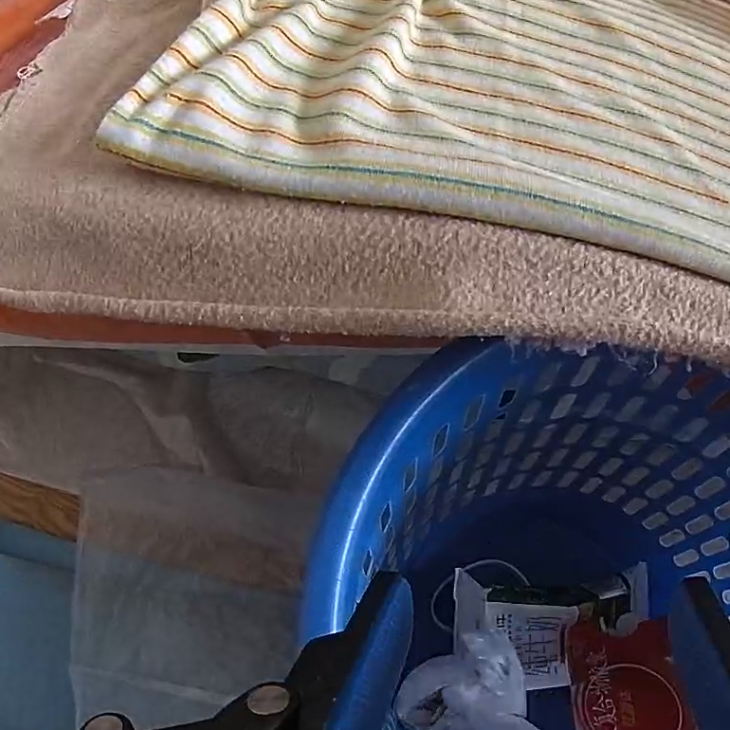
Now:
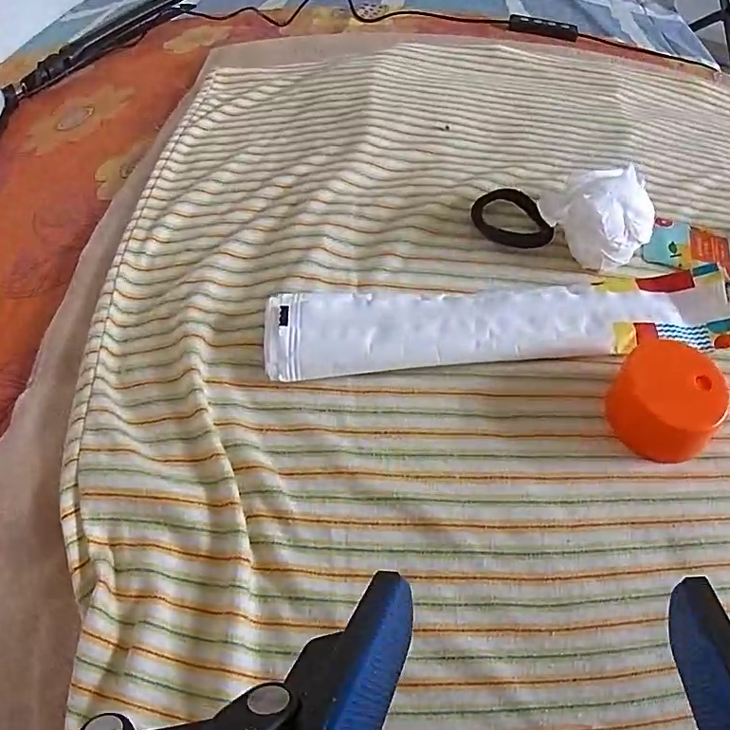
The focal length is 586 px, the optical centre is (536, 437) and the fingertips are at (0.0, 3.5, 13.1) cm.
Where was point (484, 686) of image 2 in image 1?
[653, 139]
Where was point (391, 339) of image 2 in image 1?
out of view
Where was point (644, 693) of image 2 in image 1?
out of view
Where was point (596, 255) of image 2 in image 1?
out of view
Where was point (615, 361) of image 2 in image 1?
out of view
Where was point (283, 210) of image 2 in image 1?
out of view
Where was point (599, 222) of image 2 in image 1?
out of view
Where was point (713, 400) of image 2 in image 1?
out of view
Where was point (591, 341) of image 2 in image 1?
out of view
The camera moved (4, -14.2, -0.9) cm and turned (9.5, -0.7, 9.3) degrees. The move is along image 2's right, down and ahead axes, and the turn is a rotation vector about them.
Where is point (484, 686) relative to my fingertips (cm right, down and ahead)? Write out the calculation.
Match in image 1: (653, 139)
Lens distortion: too large to triangulate
Depth by eye ≈ 17.1 cm
Right of the camera ≈ -1.6 cm
Down from the camera ≈ 7.8 cm
From the fingertips = (right, down, depth) - fingertips = (-1.6, 7.8, 17.1) - (0.0, 3.5, 13.1) = (-1.6, 4.3, 4.0) cm
Between the fingers? no
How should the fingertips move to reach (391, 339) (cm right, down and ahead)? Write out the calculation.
Match in image 1: out of view, so can't triangulate
Depth by eye ≈ 21.4 cm
Right of the camera ≈ -5.5 cm
Down from the camera ≈ -3.7 cm
From the fingertips = (right, down, depth) - fingertips = (-5.5, -3.7, 21.4) - (0.0, 3.5, 13.1) = (-5.5, -7.2, 8.3) cm
Between the fingers? no
